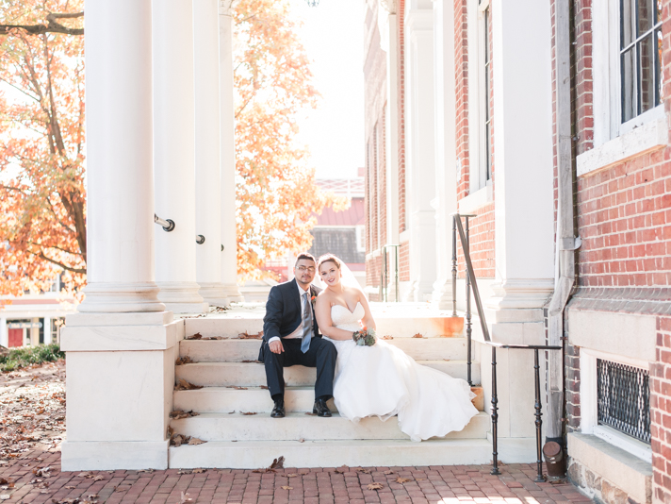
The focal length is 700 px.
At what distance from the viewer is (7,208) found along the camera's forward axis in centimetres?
1761

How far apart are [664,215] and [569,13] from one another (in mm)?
2136

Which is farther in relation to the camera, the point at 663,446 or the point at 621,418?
the point at 621,418

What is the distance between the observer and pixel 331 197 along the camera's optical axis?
22.0 metres

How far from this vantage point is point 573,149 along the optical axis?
216 inches

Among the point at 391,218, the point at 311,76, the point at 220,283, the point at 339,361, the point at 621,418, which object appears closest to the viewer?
the point at 621,418

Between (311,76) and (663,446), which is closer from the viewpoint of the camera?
(663,446)

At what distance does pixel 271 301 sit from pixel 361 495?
202 centimetres

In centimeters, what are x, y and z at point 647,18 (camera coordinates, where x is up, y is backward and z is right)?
(156, -474, 209)

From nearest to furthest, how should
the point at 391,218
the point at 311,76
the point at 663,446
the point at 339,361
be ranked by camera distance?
1. the point at 663,446
2. the point at 339,361
3. the point at 391,218
4. the point at 311,76

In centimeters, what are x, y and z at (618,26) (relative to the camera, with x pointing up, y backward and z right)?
(158, -500, 200)

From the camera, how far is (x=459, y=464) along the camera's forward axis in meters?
5.63

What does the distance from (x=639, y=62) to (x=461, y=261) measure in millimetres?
3826

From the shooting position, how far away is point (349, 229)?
41.0 metres

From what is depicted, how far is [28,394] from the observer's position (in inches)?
364

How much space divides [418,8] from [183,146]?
204 inches

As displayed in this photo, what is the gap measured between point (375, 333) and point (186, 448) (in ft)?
5.97

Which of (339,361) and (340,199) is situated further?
(340,199)

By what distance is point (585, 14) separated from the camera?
528 cm

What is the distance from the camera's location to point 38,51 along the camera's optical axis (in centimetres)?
1715

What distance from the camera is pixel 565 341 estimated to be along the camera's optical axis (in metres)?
5.43

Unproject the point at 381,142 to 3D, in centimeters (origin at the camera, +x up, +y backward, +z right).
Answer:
(291, -1885, 122)

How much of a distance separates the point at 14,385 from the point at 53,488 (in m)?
5.69
